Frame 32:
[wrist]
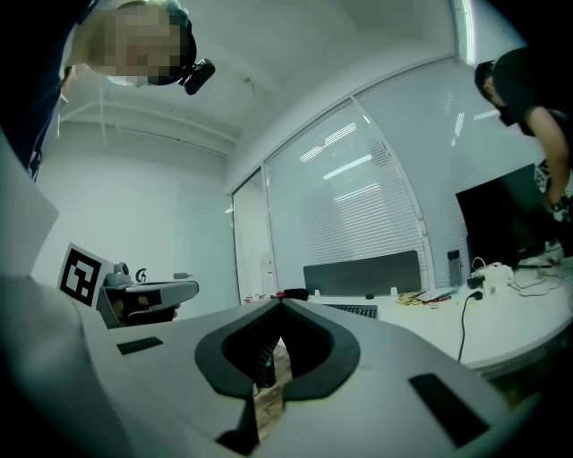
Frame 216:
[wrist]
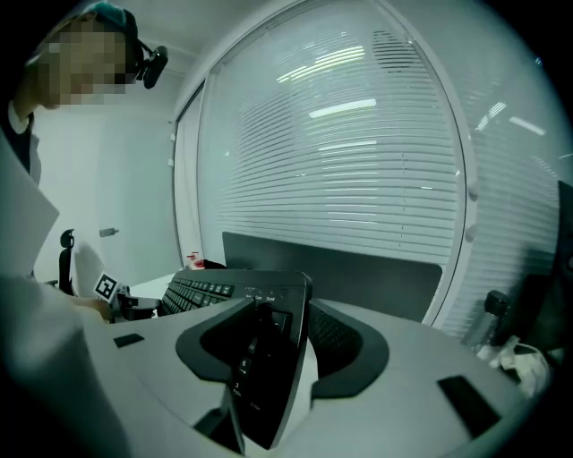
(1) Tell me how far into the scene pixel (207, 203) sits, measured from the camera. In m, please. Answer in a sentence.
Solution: That's 0.73 meters.
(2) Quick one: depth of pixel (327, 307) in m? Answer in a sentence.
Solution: The depth is 0.08 meters.
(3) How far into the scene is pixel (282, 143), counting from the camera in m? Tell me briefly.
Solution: Depth: 0.40 meters.
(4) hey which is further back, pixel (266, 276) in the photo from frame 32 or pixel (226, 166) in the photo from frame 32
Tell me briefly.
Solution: Farther: pixel (226, 166) in the photo from frame 32
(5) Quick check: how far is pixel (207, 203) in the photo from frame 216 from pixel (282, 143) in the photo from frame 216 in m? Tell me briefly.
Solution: 0.58 meters or so.
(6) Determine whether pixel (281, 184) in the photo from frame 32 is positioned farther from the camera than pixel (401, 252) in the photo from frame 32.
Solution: Yes.
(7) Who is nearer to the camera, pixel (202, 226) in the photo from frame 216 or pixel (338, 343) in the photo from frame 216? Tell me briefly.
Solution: Should be pixel (338, 343) in the photo from frame 216.
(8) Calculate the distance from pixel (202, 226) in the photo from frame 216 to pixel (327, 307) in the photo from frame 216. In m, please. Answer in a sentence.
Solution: That's roughly 0.93 meters.
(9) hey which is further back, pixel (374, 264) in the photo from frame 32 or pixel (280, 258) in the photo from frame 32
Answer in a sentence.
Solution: The more distant is pixel (280, 258) in the photo from frame 32.
